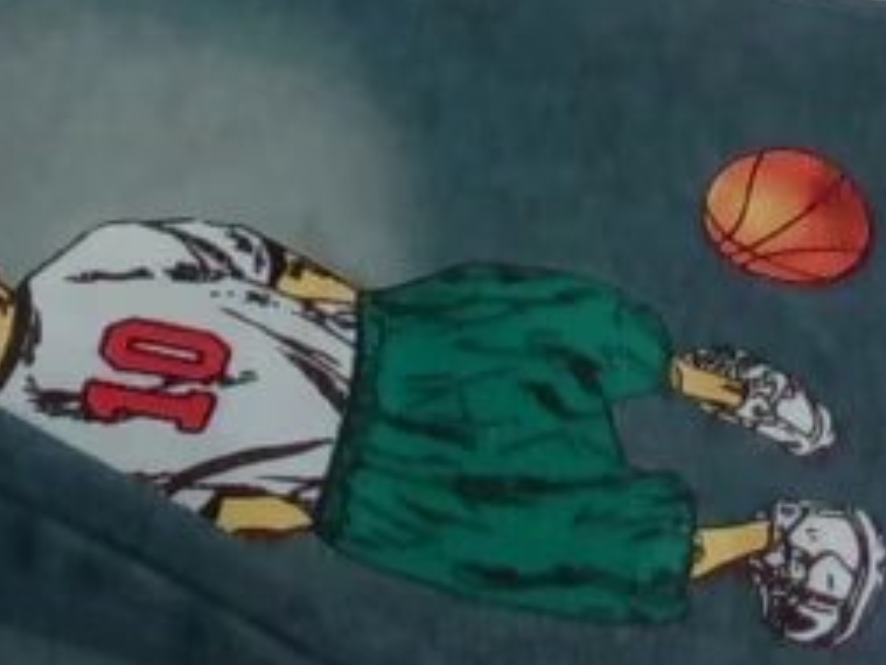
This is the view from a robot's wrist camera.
Question: To pick up the orange basketball, how wide is it across?
(a) 6 mm
(b) 27 mm
(c) 12 mm
(d) 3 mm
Answer: b

Question: If I'm looking through this camera, how far away is the orange basketball?
(a) 209 mm
(b) 595 mm
(c) 124 mm
(d) 353 mm
Answer: d

